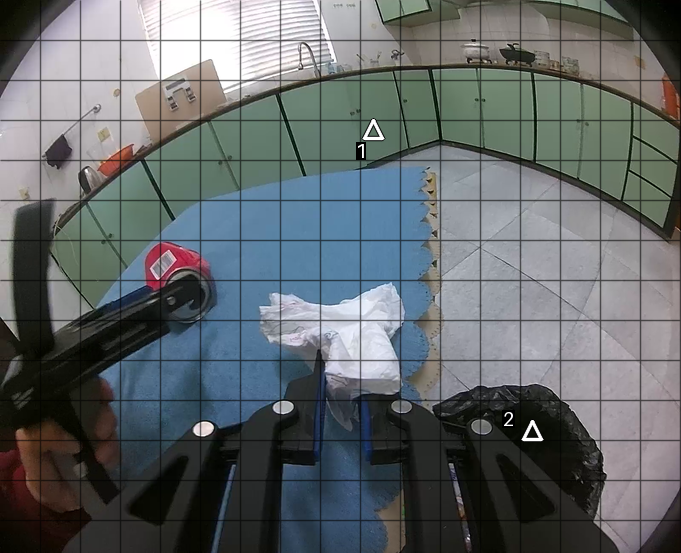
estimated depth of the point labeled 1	162 centimeters
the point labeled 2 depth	26 centimeters
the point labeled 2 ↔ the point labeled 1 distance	192 centimeters
